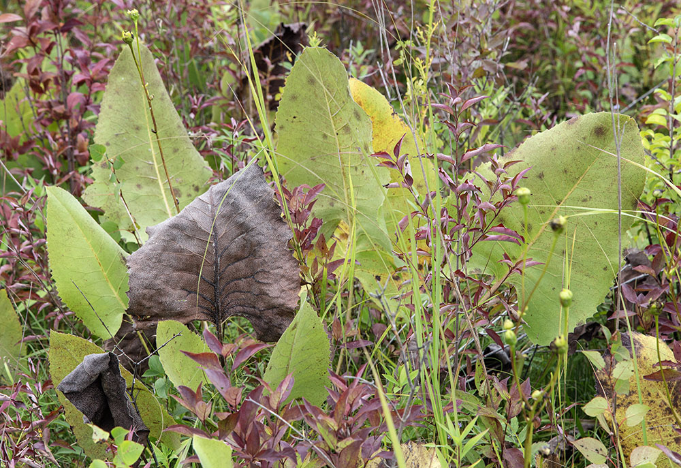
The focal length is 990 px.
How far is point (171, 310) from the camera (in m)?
1.50
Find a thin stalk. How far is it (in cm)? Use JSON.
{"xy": [151, 112], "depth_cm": 157.6}
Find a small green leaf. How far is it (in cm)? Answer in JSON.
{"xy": [302, 357], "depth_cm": 139.3}
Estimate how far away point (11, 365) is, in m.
1.61
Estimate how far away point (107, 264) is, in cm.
153.7
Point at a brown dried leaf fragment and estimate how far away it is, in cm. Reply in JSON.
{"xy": [218, 262], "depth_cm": 150.6}
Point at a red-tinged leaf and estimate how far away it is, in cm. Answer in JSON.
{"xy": [187, 430], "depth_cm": 125.1}
